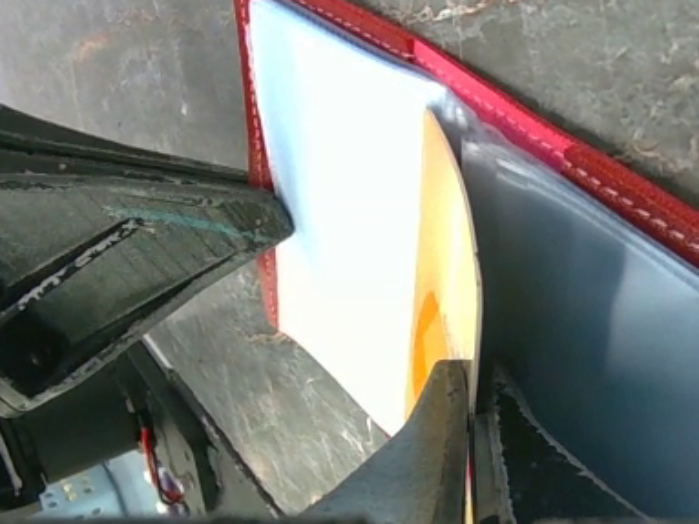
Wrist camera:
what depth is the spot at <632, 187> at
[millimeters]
Depth: 105 mm.

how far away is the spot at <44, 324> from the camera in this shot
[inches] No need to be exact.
Close to 8 in.

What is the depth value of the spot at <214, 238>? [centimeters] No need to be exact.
Its depth is about 20 cm.

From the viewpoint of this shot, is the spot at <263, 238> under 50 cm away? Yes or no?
yes

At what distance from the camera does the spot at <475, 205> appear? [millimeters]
The depth is 134 mm.

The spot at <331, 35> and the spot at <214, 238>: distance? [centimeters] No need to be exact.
Estimated: 7 cm.

